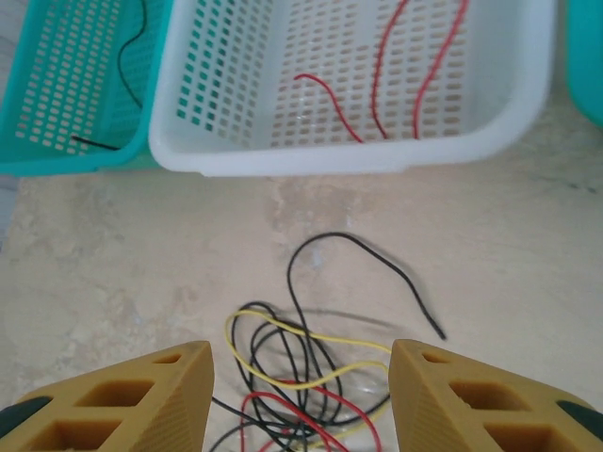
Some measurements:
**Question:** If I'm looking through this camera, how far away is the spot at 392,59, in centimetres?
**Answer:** Depth: 31.7 cm.

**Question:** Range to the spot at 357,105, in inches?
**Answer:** Roughly 12.7 in.

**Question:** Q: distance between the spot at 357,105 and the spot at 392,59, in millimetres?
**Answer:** Estimated: 48 mm.

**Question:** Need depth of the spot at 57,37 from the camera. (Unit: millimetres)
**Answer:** I'd say 463 mm.

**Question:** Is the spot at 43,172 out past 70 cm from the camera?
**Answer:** no

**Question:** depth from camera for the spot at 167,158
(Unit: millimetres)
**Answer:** Roughly 277 mm.

